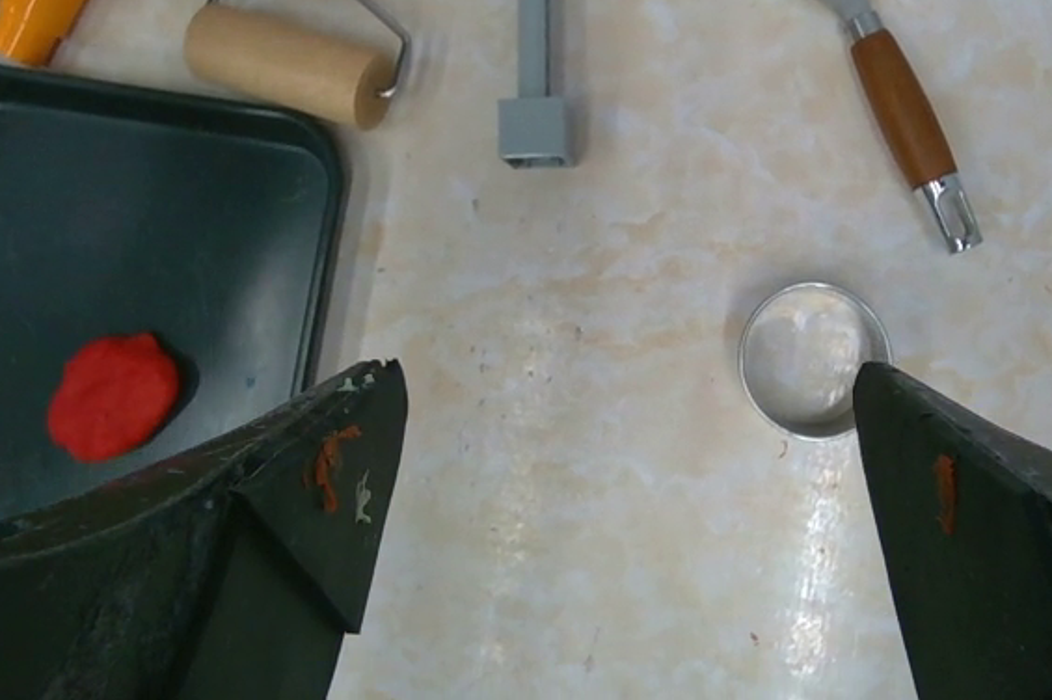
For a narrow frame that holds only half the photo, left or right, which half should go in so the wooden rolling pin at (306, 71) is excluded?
Right
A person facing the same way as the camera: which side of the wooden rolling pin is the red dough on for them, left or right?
Left
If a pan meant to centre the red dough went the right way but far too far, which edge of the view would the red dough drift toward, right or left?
Right
